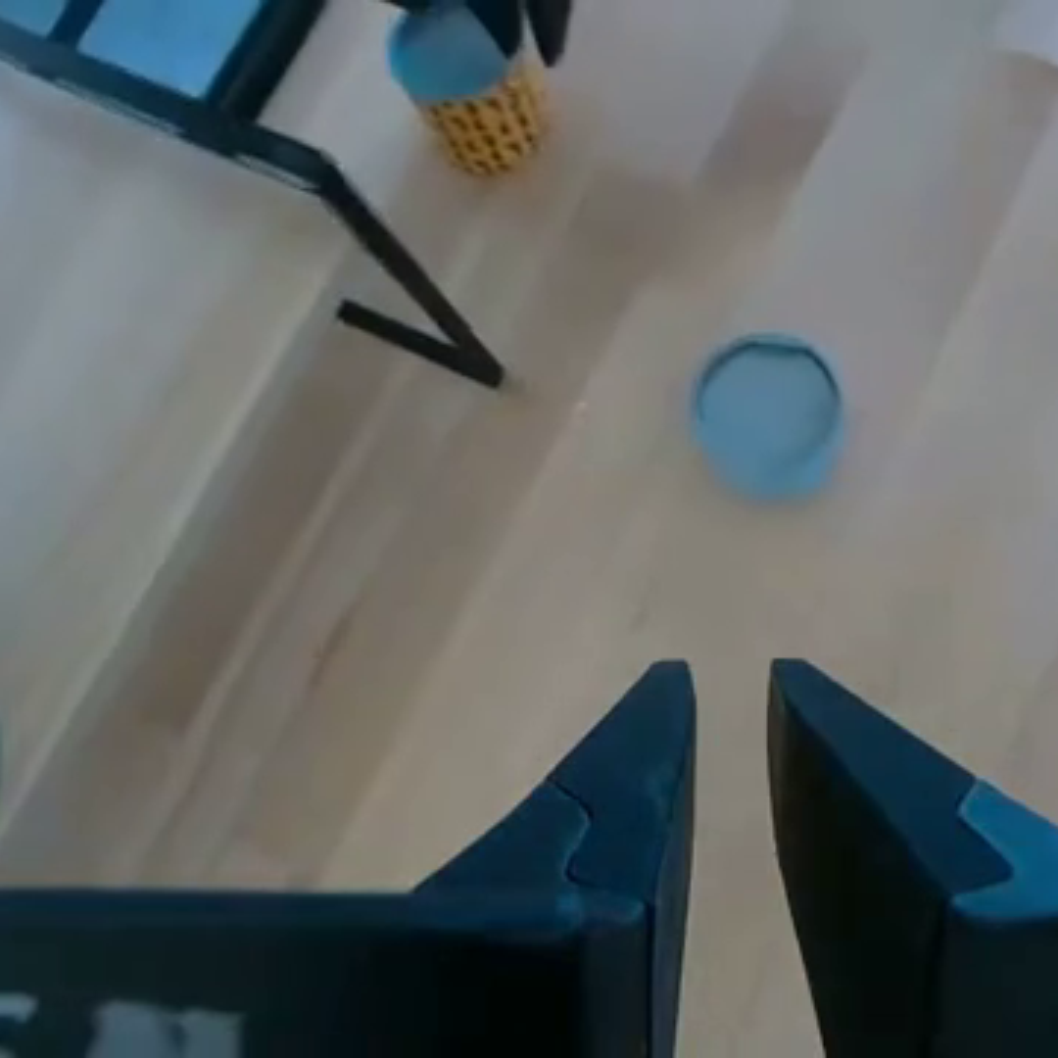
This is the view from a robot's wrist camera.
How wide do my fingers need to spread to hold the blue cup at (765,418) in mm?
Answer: 62mm.
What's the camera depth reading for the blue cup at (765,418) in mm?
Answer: 405mm.
